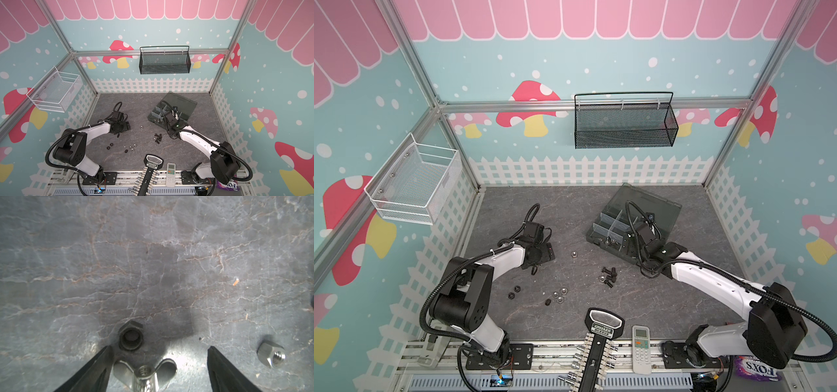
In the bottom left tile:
Along the gripper's pointing direction, how far is the fingertip plane from the black hex nut located at [130, 338]? -> 0.6 cm.
Which way to the silver hex nut located at [271, 355] from the tool tip, left or right? -> My answer: right.
Please say distance from gripper finger tip until the silver wing nut located at [144, 372]. -> 2.0 cm.
How much lateral travel brings the tool tip in line with the black hex nut located at [130, 338]? -> Estimate: 2.3 cm to the left.
Relative to the claw's center line in the wrist camera, how far up or down is the black hex nut located at [130, 338]? -> Jog 1.2 cm up.
